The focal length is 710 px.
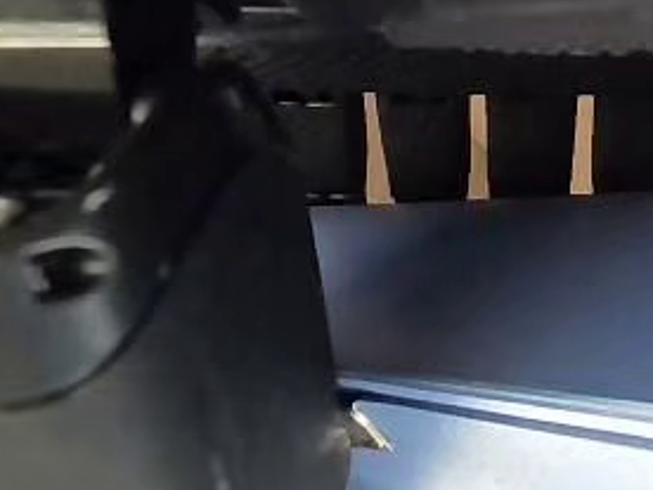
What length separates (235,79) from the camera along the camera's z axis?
0.205 feet

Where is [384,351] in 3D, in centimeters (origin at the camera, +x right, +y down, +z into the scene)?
(0.7, 1.3, 8.7)

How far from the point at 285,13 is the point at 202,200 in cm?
1.7

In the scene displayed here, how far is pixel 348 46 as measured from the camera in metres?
0.089

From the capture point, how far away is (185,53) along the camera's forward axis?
58mm

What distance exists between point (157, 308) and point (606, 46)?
1.67 inches

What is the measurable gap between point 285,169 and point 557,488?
0.045 m

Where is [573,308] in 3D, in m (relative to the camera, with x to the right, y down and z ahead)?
(0.028, 0.007, 0.079)

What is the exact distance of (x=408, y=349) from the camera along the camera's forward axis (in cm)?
8.5

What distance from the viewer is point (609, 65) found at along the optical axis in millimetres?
98

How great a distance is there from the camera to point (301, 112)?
117 mm

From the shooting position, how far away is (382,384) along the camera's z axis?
0.083 metres

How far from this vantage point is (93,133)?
0.184ft

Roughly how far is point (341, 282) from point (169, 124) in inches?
2.07

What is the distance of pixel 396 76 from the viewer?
0.103 meters

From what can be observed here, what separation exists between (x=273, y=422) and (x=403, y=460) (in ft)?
0.091

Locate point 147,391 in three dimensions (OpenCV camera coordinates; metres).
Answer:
(-0.012, 0.010, 0.053)
